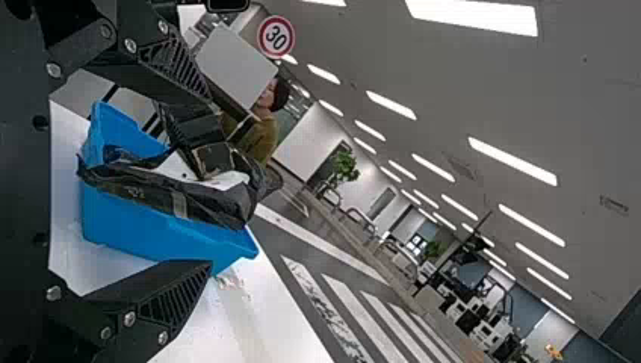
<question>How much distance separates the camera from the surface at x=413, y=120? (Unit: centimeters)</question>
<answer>574.2</answer>
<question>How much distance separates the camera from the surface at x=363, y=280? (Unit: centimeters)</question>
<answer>531.2</answer>
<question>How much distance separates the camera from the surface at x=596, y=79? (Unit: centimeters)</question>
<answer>234.0</answer>
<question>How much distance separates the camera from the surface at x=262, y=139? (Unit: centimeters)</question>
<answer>203.8</answer>
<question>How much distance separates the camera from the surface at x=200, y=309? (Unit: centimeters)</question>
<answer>41.1</answer>
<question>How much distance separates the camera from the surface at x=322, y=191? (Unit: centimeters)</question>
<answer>706.2</answer>
